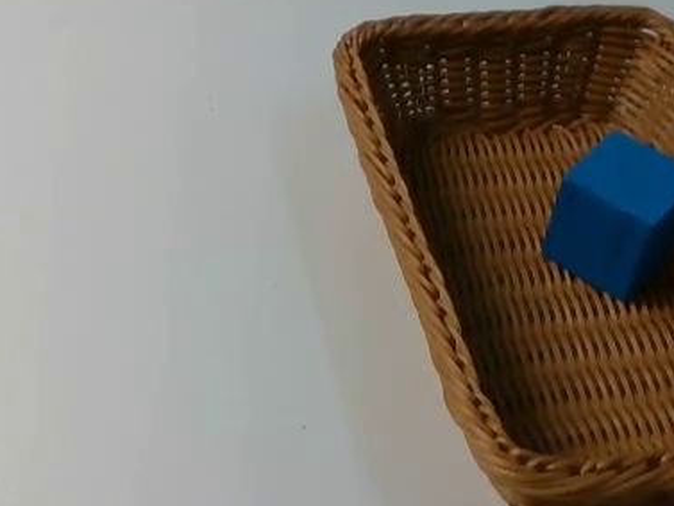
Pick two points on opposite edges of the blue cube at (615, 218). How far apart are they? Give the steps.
Physical size ≈ 6.9 cm
Opposite edges: (584, 280), (651, 149)
Size in the image = √((651 - 584)² + (280 - 149)²) = 147 px
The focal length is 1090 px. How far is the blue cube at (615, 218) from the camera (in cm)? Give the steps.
Depth = focal length × physical size / size in the image = 1090 × 6.9 / 147 = 51.2 cm
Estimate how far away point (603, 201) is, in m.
0.51
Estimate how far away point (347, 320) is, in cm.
52.7
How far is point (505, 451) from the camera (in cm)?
40.4
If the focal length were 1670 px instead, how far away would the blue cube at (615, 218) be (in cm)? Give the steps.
Depth = focal length × physical size / size in the image = 1670 × 6.9 / 147 = 78.4 cm
